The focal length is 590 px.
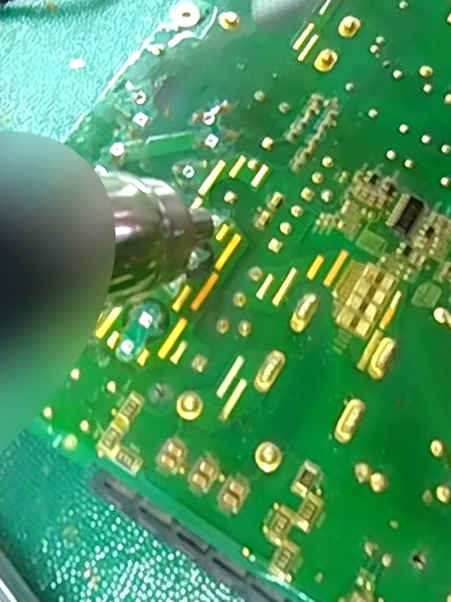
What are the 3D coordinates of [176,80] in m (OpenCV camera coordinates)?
(-0.013, -0.060, 0.157)

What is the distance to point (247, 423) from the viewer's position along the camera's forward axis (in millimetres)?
130

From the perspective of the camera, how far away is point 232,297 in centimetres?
13.8

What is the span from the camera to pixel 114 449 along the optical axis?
0.421ft

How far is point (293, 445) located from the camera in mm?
129

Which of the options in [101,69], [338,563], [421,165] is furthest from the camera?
[101,69]

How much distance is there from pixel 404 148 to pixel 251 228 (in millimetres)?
46

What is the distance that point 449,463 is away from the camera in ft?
0.419

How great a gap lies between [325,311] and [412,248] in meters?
0.027

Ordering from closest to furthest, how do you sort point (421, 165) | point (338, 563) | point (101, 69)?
point (338, 563) → point (421, 165) → point (101, 69)

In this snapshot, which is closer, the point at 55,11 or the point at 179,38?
the point at 179,38

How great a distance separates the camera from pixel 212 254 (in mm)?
142

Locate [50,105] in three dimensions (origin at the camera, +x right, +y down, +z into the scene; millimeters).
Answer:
(-59, -66, 195)

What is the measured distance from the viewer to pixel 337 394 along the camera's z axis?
13.2cm

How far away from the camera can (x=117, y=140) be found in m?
0.152

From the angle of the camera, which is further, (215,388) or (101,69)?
(101,69)

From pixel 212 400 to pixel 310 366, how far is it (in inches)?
0.90

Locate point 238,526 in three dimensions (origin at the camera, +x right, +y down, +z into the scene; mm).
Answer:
(3, 45, 124)

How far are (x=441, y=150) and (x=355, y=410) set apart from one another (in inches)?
2.78

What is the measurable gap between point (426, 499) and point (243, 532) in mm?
38

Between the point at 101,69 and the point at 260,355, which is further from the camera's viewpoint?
the point at 101,69

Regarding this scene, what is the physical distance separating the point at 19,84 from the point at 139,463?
0.138m

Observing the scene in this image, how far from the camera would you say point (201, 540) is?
0.124 m
